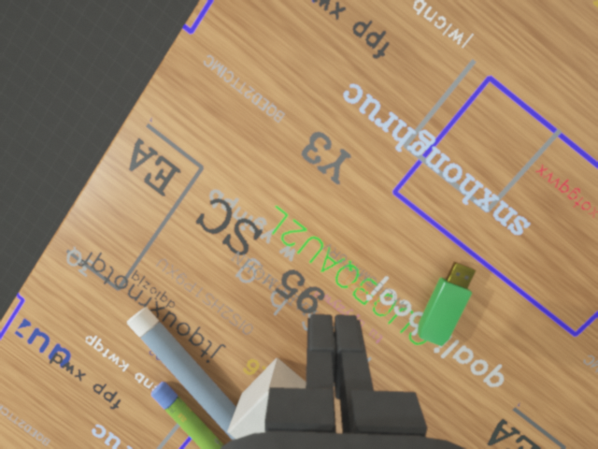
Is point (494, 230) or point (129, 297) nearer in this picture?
point (494, 230)

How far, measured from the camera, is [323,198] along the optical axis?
8.12 inches

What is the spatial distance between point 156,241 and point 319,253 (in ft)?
0.34

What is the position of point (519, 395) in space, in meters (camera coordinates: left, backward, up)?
(-0.137, -0.216, -0.105)

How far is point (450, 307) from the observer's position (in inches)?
7.89

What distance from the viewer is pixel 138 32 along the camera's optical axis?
3.285 feet

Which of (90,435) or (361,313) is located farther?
(90,435)

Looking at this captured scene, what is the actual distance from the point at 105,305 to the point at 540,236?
0.892 feet

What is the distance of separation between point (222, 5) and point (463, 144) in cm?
15.4

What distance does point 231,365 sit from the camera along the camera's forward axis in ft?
0.75

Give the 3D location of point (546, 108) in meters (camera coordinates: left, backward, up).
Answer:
(-0.133, -0.188, 0.062)

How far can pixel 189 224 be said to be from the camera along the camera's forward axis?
21.6 cm

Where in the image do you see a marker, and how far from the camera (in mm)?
(183, 368), 218 mm

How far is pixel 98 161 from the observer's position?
107.6 cm

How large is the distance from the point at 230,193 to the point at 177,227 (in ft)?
0.13

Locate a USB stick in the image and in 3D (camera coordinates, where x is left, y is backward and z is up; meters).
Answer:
[446,305], at (-0.085, -0.200, -0.046)

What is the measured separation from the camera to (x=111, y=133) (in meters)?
1.06

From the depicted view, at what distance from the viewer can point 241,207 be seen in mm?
211

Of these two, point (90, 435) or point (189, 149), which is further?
point (90, 435)
